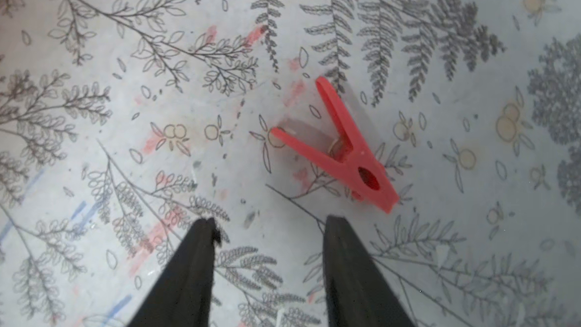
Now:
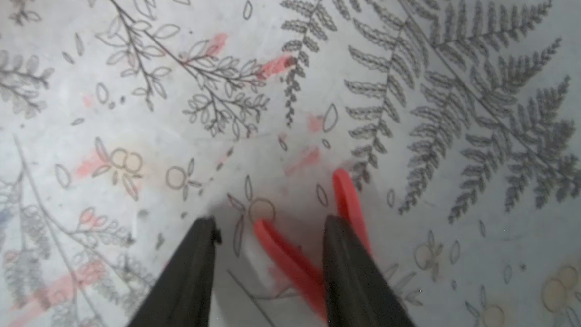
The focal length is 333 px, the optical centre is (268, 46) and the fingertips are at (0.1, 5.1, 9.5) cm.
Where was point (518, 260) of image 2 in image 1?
[470, 112]
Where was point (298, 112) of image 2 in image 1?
[280, 60]
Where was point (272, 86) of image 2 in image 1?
[257, 49]
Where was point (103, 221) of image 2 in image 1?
[172, 178]
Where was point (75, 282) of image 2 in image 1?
[165, 226]
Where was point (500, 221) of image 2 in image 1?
[447, 89]
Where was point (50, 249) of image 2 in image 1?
[142, 209]
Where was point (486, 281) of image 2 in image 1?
[452, 134]
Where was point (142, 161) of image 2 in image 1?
[185, 128]
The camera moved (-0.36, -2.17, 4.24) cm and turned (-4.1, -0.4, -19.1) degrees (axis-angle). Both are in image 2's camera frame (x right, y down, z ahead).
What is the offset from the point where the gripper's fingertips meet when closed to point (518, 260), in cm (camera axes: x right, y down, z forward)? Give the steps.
Match in image 1: (470, 112)
Lens distortion: small
Without the rotation = (470, 112) rotated by (4.1, 0.4, 19.1) degrees = (441, 150)
Parallax in y = 150 - 260 = -110 px
Pixels from centre = 150 - 46 = 104 px
Depth = (focal length * move down - pixels from centre * move ahead) / parallax = (333 * (-2.17) - 104 * 4.24) / (-110) = (-722.61 - 440.96) / (-110) = -1163.57 / (-110) = 10.6 cm
Right of the camera: about 8.0 cm
Down from the camera: about 6.4 cm
Offset = (right, down, depth) - fingertips = (8.0, 6.4, 10.6) - (0.1, 5.1, 9.5) = (7.9, 1.3, 1.1) cm
Would closing now pinch that exact spot? no
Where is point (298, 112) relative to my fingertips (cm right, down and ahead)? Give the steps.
Match in image 1: (280, 60)
Lens distortion: small
Without the rotation = (280, 60) rotated by (4.1, 0.4, 19.1) degrees = (281, 40)
Parallax in y = 40 - 112 = -72 px
Pixels from centre = 40 - 46 = -6 px
Depth = (focal length * move down - pixels from centre * move ahead) / parallax = (333 * (-2.17) - (-6) * 4.24) / (-72) = (-722.61 - (-25.44)) / (-72) = -697.17 / (-72) = 9.7 cm
Right of the camera = (x - centre x) * depth / focal length = (298 - 268) * 9.7 / 333 = 0.9 cm
Down from the camera = (y - centre y) * depth / focal length = (112 - 46) * 9.7 / 333 = 1.9 cm
Offset = (right, down, depth) - fingertips = (0.9, 1.9, 9.7) - (0.1, 5.1, 9.5) = (0.8, -3.2, 0.2) cm
Would closing now pinch that exact spot? no
